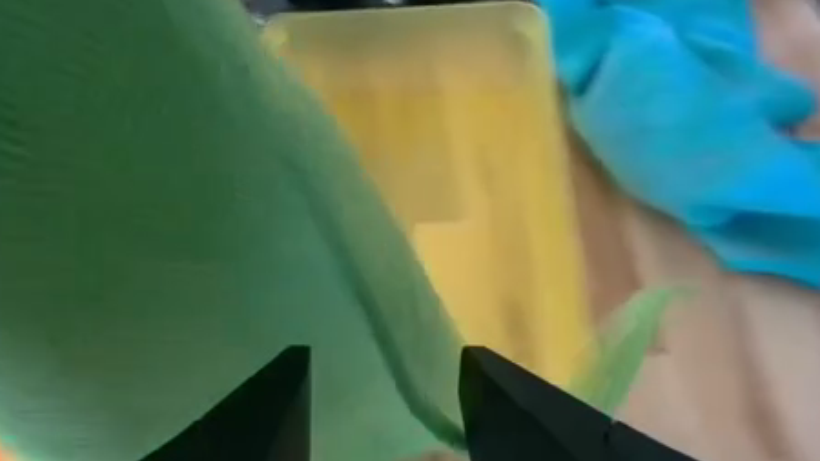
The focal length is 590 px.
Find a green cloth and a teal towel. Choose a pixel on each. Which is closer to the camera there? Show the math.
Green cloth: pixel (71, 214), depth ≈ 11.8 cm
Teal towel: pixel (687, 110), depth ≈ 34.2 cm
Comparison: 11.8 < 34.2
Answer: green cloth
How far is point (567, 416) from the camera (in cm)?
7.6
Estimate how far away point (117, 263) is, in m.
0.128
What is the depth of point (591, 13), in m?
0.395
